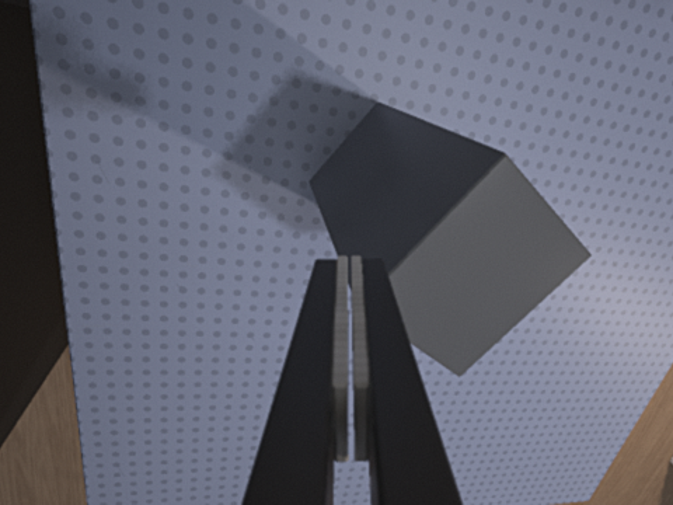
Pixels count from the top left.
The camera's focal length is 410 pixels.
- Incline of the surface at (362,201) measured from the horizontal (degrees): 90
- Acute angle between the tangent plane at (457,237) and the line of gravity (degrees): 90
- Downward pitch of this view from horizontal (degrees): 63
